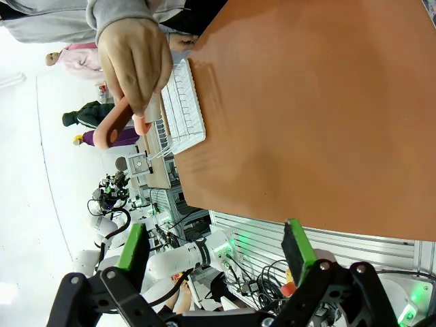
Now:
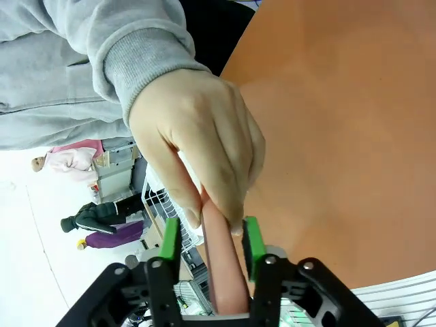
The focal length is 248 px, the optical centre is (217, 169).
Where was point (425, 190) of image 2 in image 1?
[340, 153]
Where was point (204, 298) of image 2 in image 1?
[175, 208]
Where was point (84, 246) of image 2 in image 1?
[80, 142]
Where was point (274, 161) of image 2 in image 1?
[240, 94]
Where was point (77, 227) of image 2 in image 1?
[77, 122]
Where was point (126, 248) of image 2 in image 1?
[119, 151]
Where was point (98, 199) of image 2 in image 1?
[103, 99]
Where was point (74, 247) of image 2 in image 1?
[70, 142]
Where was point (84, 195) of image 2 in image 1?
[91, 93]
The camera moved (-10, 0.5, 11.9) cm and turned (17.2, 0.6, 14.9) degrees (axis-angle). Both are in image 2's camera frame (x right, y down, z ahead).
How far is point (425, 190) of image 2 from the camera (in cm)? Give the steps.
Same point in image 1: (340, 153)
Lens distortion: too large to triangulate
Depth: about 27.5 cm
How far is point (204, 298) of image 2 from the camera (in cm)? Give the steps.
Same point in image 1: (175, 208)
Lens distortion: too large to triangulate
Depth: about 178.2 cm
